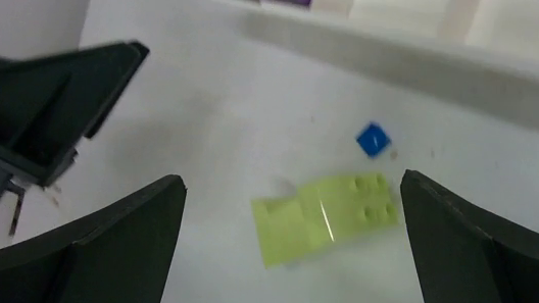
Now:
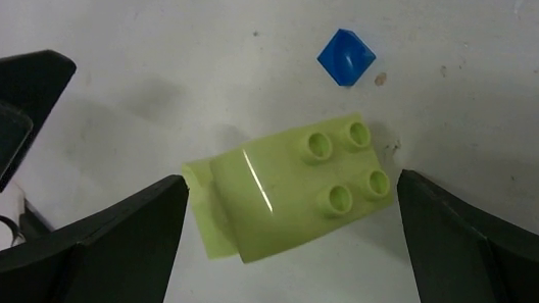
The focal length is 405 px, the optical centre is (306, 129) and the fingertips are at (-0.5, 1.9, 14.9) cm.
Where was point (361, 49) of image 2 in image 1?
[383, 135]
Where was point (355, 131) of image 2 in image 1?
[379, 180]
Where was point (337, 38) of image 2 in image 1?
[368, 127]
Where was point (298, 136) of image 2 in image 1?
[350, 180]
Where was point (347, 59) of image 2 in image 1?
[374, 140]
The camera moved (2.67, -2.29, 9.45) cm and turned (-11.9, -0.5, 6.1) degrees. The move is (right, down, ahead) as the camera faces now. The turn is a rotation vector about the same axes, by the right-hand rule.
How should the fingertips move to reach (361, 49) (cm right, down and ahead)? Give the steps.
Same point in image 1: (383, 135)
Lens distortion: small
Without the rotation = (383, 135) rotated by (11.9, 0.5, -6.1) degrees = (384, 41)
Shift in x = 384 - 361 = 23 px
Pixels from centre = 384 - 306 = 78 px
Depth = (focal length × move right - pixels from centre × move ahead) / shift = (405 × 2.67 - 78 × 9.45) / 23 = (1081.35 - 737.1) / 23 = 344.25 / 23 = 15.0 cm
Right of the camera = (x - centre x) × depth / focal length = (361 - 306) × 15.0 / 405 = 2.0 cm
Down from the camera = (y - centre y) × depth / focal length = (49 - 129) × 15.0 / 405 = -3.0 cm
From the fingertips = (right, down, depth) - fingertips = (2.0, -3.0, 15.0) - (-0.5, 1.9, 14.9) = (2.5, -4.9, 0.1) cm
Is that point where the fingertips would close? no
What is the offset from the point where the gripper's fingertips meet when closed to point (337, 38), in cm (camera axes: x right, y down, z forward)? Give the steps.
Same point in image 1: (368, 127)
Lens distortion: small
Without the rotation = (368, 127) rotated by (11.9, 0.5, -6.1) degrees = (368, 35)
Shift in x = 368 - 337 = 31 px
Pixels from centre = 368 - 306 = 62 px
Depth = (focal length × move right - pixels from centre × move ahead) / shift = (405 × 2.67 - 62 × 9.45) / 31 = (1081.35 - 585.9) / 31 = 495.45 / 31 = 16.0 cm
Right of the camera = (x - centre x) × depth / focal length = (337 - 306) × 16.0 / 405 = 1.2 cm
Down from the camera = (y - centre y) × depth / focal length = (38 - 129) × 16.0 / 405 = -3.6 cm
From the fingertips = (right, down, depth) - fingertips = (1.2, -3.6, 16.0) - (-0.5, 1.9, 14.9) = (1.7, -5.5, 1.1) cm
Is that point where the fingertips would close? no
